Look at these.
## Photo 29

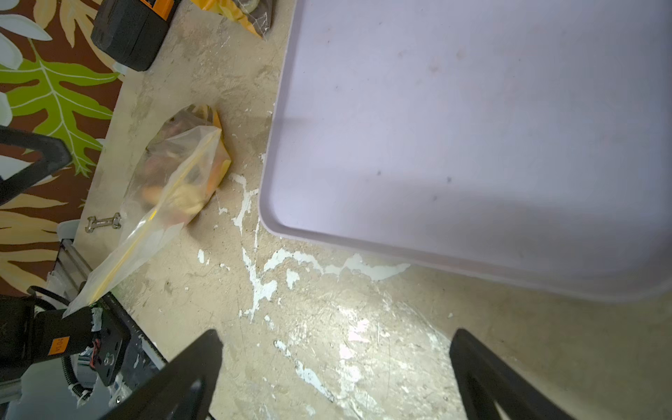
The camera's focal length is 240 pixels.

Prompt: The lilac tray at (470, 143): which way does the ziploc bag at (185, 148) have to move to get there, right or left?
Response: right

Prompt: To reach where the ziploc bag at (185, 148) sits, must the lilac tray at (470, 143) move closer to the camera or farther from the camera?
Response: farther

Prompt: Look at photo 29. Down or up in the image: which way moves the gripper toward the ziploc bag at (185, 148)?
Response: up

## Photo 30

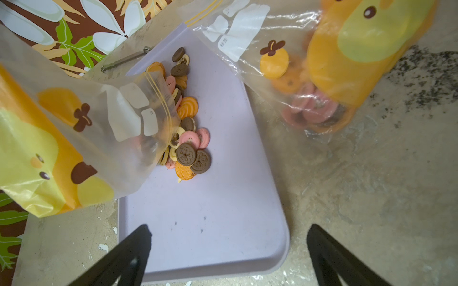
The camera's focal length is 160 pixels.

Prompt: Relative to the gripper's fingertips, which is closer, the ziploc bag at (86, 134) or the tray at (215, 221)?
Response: tray

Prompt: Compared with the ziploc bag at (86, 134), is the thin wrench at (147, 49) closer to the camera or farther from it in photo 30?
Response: farther

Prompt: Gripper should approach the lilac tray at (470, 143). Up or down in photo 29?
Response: up

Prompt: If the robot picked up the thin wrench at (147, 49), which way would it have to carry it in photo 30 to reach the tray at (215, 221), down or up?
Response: down

